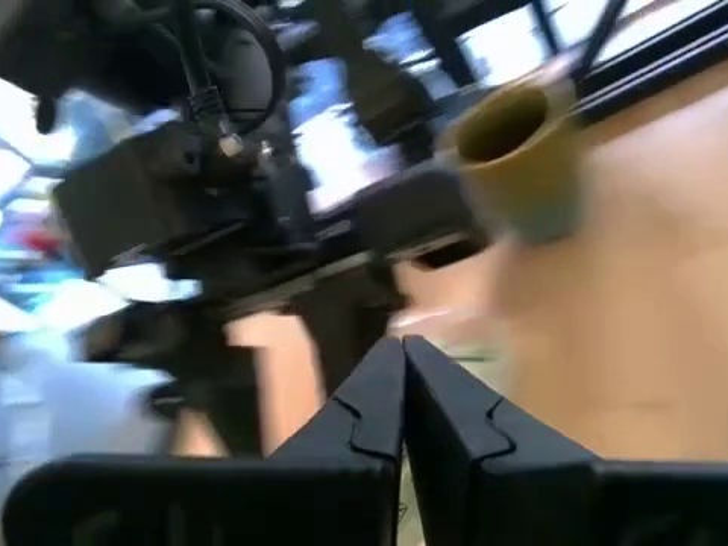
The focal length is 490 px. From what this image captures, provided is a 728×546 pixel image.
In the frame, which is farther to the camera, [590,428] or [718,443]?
[590,428]

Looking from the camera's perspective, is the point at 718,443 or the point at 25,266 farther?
the point at 25,266

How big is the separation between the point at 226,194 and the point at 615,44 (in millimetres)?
522

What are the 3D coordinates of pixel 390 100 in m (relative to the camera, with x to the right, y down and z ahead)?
(0.026, -0.172, 0.493)

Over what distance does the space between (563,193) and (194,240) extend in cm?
31.5

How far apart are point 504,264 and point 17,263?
12.659 ft

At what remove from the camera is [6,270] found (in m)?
3.32

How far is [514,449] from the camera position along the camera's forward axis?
2.40 inches

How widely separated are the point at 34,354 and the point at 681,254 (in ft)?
13.69

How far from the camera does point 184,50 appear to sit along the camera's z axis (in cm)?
18.1

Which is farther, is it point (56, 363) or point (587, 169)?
point (56, 363)

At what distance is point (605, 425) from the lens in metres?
0.32

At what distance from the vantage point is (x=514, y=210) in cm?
40.9

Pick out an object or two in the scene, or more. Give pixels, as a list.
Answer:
- dark brown mug (520, 144)

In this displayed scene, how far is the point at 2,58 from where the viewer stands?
0.525ft

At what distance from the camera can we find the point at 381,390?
0.260ft

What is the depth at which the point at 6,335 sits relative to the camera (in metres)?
3.40

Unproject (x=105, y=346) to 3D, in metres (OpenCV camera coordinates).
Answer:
(-0.113, 0.032, 0.209)
